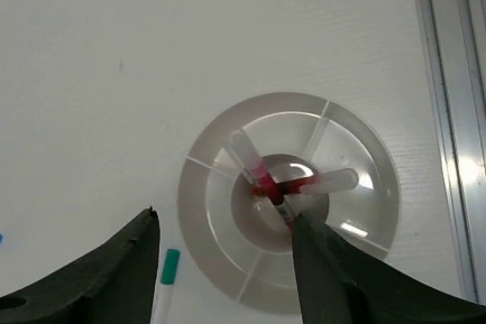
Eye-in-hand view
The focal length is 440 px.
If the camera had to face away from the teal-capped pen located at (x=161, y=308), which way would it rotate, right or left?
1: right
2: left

1

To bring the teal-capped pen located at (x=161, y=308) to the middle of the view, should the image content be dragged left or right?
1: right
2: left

1

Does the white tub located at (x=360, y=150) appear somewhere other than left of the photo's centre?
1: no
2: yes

2

